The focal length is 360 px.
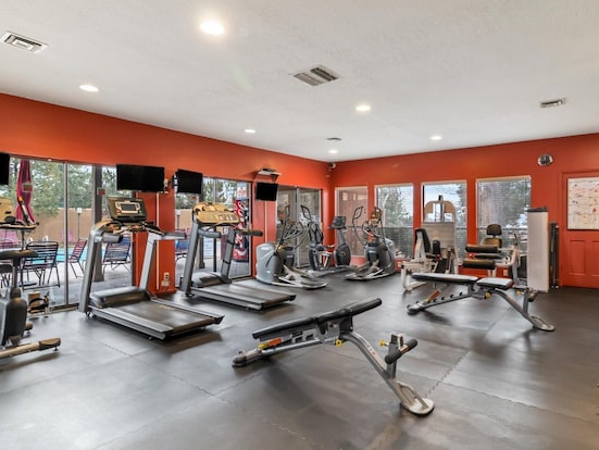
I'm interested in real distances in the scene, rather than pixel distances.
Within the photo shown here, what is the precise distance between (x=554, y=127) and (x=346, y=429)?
6.67 meters

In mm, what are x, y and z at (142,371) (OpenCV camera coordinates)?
(-1454, 1363, 3383)

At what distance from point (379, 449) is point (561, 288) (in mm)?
6556

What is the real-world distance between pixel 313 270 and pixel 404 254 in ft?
8.24

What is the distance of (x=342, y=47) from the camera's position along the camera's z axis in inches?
136

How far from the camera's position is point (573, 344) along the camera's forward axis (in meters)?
3.82

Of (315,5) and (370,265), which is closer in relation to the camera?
(315,5)

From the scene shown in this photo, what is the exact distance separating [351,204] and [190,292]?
584 cm

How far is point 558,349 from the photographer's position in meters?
3.68

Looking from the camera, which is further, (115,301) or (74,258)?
(74,258)

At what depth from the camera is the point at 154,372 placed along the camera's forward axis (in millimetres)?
3354

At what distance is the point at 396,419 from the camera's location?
97.8 inches

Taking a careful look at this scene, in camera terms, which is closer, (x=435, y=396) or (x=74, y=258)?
(x=435, y=396)

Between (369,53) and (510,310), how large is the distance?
4.33 meters

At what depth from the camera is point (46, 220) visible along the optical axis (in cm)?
565

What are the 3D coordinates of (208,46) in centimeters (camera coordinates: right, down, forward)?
(-87, -172, 346)

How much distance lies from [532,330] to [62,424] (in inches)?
191

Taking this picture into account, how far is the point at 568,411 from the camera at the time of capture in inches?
98.9

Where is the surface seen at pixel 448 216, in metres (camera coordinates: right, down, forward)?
(3.50, -0.19, 8.22)

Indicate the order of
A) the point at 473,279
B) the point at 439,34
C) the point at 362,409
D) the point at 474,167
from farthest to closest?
the point at 474,167 → the point at 473,279 → the point at 439,34 → the point at 362,409

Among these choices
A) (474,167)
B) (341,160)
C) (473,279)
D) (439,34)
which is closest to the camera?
(439,34)

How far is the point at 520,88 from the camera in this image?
4435mm

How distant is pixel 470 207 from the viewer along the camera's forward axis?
8.19 meters
